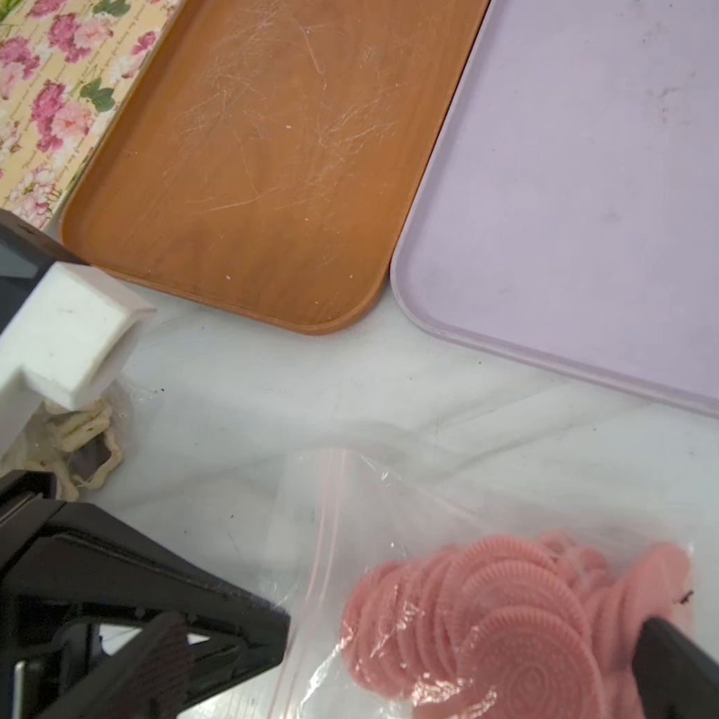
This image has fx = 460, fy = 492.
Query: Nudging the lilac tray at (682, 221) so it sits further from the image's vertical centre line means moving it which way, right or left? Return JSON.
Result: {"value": "right"}
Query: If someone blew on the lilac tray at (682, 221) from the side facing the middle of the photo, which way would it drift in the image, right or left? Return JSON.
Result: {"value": "right"}
